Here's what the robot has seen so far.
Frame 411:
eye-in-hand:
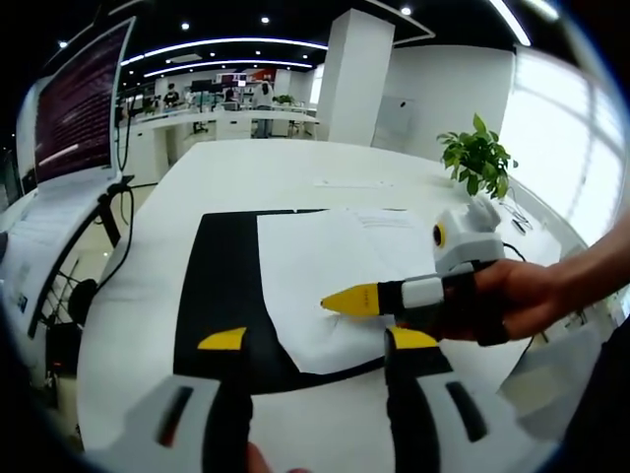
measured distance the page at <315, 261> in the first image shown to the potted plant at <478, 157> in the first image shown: 2.8 feet
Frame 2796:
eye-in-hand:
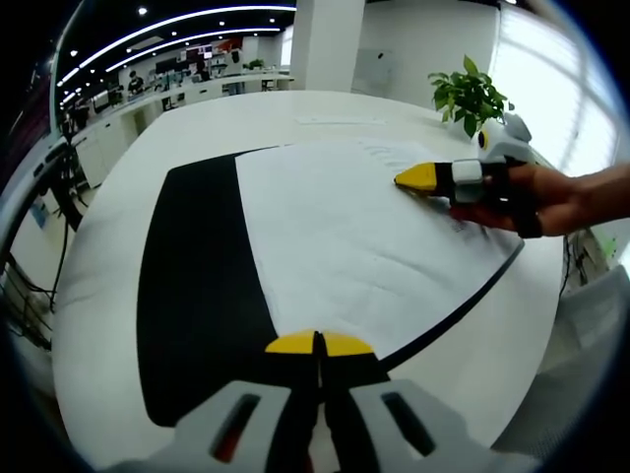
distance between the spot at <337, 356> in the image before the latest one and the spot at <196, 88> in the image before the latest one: 19.4 feet
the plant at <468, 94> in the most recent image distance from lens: 1.7 feet
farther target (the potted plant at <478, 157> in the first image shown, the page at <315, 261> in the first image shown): the potted plant
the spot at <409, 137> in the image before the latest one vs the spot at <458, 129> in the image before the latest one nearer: the spot at <458, 129> in the image before the latest one
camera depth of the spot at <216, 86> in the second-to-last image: 12.2 feet
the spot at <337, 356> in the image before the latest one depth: 0.6 feet
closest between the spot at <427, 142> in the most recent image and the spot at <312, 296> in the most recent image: the spot at <312, 296> in the most recent image
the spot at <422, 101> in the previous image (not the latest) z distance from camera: 7.7 feet
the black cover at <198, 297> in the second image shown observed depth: 0.4 feet
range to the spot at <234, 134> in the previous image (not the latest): 6.4 feet
